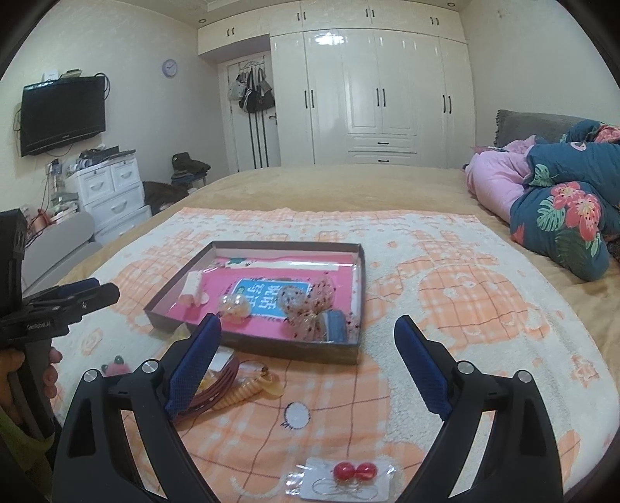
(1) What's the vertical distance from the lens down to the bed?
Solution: 8.6 in.
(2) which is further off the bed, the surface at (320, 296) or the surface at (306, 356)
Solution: The surface at (320, 296).
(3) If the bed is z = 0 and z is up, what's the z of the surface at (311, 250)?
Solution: 0.7 in.
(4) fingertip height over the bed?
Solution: 4.9 in.
